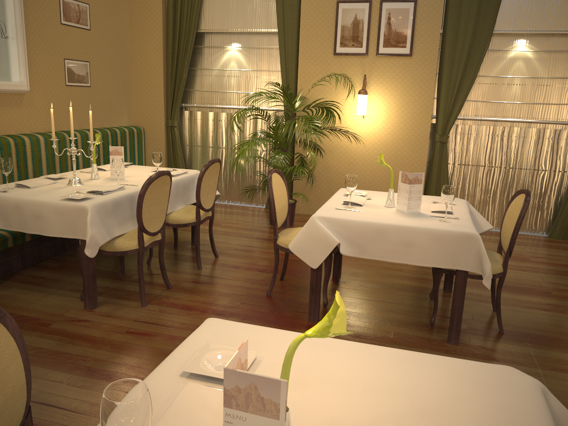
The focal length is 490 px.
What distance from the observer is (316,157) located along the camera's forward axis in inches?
248

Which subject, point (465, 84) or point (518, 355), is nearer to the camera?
point (518, 355)

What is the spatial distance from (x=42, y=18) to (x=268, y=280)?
12.0 feet

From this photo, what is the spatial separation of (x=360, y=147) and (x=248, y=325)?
4.77 metres

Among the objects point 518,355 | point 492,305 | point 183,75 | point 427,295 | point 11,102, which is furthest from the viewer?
point 183,75

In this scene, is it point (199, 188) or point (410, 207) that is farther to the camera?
point (199, 188)

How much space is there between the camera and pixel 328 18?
590 cm

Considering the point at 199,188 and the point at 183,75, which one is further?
the point at 183,75

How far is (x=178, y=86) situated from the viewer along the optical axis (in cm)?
661

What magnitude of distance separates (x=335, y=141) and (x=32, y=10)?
3604 millimetres

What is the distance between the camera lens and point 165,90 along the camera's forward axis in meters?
6.72

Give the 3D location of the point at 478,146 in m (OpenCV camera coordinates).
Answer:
(2.34, -0.80, 5.90)

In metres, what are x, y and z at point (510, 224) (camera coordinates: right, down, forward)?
(1.51, 0.08, 3.29)

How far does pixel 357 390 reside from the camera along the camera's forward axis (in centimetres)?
127

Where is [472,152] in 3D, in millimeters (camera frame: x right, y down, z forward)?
(2278, -733, 5934)

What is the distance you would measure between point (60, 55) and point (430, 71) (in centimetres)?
417

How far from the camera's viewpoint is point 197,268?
4317mm

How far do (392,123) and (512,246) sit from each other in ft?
10.0

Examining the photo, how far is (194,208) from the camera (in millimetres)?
4385

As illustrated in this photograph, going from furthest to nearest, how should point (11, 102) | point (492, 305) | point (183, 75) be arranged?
point (183, 75)
point (11, 102)
point (492, 305)

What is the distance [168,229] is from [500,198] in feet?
13.0

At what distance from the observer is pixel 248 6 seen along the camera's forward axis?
6253 mm

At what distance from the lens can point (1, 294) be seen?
3604 mm
